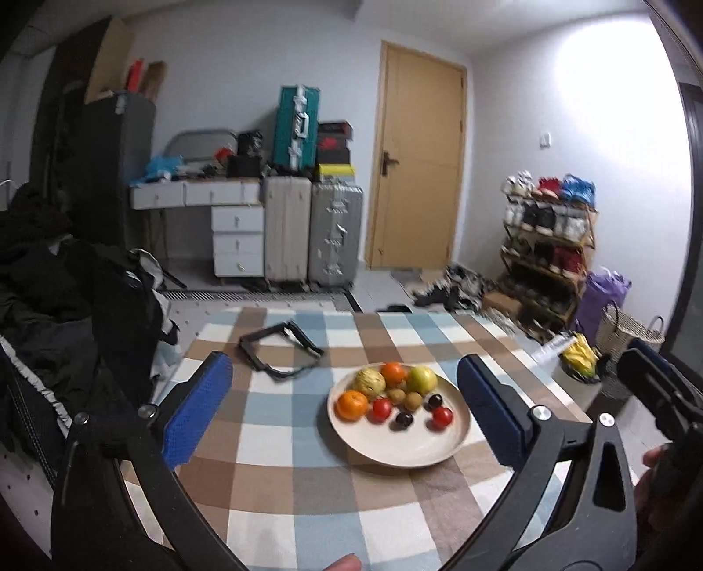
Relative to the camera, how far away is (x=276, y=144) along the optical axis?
161.5 centimetres

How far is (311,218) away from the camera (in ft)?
5.869

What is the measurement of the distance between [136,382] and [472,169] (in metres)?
2.983

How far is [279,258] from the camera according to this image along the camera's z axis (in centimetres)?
182.7

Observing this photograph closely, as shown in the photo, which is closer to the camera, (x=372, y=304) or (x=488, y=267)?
(x=372, y=304)

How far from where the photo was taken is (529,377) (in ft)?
1.386

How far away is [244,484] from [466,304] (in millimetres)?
1712

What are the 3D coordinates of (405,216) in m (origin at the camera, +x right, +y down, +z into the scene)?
(0.579, -0.563, 2.487)

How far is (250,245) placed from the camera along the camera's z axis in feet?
5.769

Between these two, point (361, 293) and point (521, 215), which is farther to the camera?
point (361, 293)

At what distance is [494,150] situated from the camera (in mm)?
2051

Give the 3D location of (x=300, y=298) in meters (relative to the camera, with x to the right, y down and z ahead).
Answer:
(-0.302, 0.152, 1.813)

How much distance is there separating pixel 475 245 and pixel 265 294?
6.550ft

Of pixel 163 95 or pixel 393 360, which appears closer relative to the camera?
pixel 393 360

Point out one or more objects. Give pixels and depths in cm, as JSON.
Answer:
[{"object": "yellow-green apple", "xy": [423, 379], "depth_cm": 36.9}, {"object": "bumpy yellow fruit", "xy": [370, 380], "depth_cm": 36.2}, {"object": "cream plate", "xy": [418, 453], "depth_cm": 28.1}, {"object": "shoe rack", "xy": [549, 246], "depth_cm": 137.7}, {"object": "checked table", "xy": [273, 479], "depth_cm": 23.3}]

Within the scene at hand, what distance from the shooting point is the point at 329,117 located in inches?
79.79

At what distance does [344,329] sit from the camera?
58.3 centimetres

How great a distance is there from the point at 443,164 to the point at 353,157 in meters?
0.930
